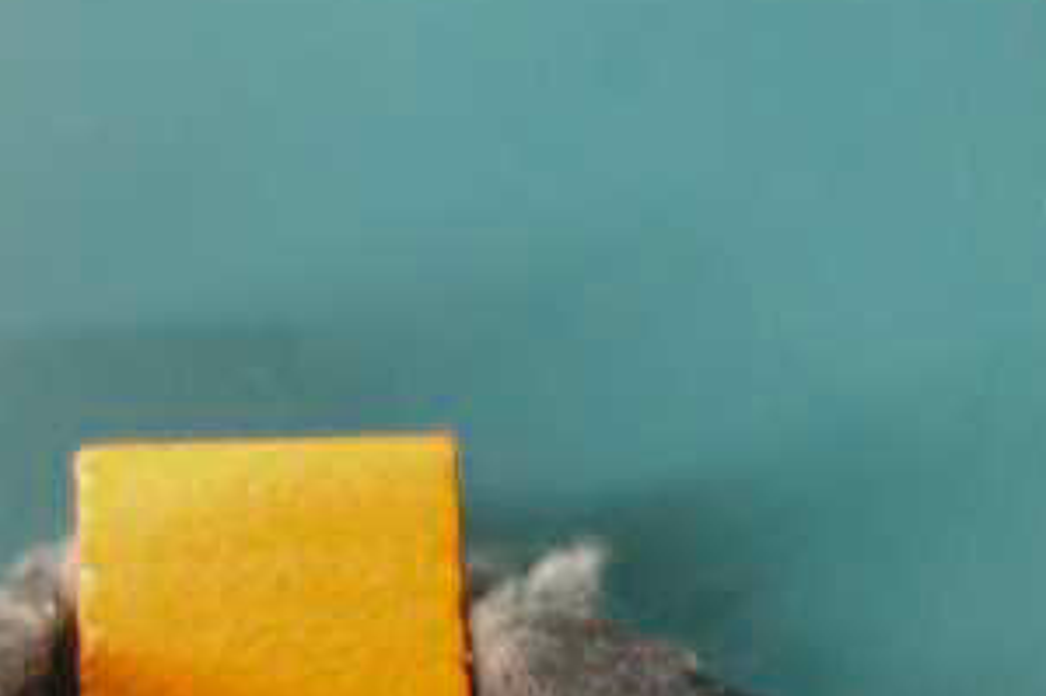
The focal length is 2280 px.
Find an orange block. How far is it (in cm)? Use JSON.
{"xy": [267, 631], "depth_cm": 15.5}
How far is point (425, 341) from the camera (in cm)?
18.1
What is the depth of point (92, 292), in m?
0.18
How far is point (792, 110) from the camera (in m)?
0.19
